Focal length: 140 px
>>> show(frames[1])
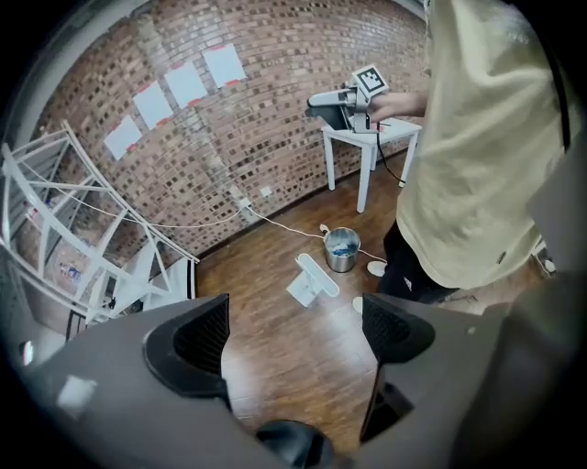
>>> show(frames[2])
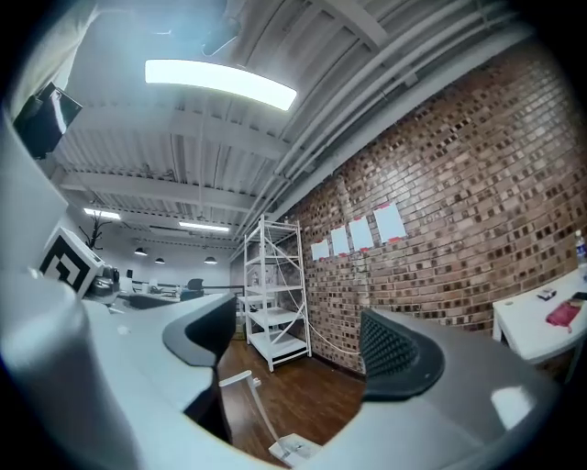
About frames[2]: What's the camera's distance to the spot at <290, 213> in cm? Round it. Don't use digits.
Two hundred forty-six centimetres.
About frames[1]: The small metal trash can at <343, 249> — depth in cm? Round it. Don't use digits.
One hundred thirteen centimetres.
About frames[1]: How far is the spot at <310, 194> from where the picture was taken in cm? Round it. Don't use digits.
One hundred sixty-five centimetres.
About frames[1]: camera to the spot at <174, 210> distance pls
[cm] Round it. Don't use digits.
One hundred three centimetres.
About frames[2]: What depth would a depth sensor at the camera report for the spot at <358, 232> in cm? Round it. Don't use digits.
One hundred twenty-seven centimetres.
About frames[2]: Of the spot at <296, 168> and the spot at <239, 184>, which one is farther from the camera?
The spot at <239, 184>.
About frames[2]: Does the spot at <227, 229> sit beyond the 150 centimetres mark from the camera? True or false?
True.
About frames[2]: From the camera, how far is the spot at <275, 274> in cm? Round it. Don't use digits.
Two hundred seventy-six centimetres.
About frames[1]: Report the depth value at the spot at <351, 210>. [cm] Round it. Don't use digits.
One hundred forty-three centimetres.
